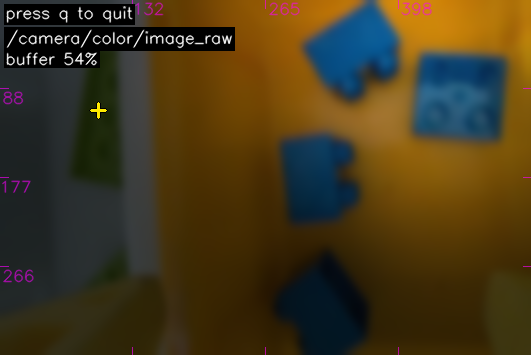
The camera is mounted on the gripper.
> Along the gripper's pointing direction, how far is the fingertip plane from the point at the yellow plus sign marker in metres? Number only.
0.111
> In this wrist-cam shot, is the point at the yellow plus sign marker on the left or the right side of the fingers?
left
